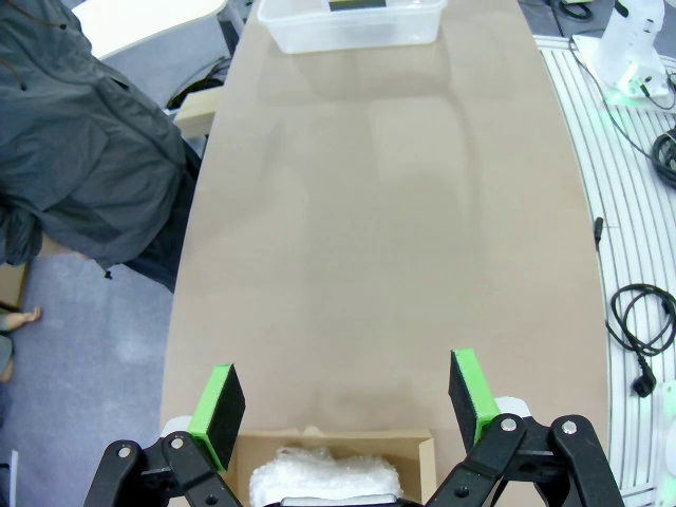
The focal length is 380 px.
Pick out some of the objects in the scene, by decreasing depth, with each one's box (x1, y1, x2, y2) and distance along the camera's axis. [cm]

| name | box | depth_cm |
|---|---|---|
| clear plastic container | [258, 0, 448, 54] | 56.8 |
| dark gray jacket | [0, 0, 185, 267] | 52.2 |
| coiled black power cord | [606, 283, 676, 397] | 45.4 |
| open cardboard box | [224, 428, 436, 507] | 40.5 |
| white bubble wrap | [249, 448, 402, 507] | 35.0 |

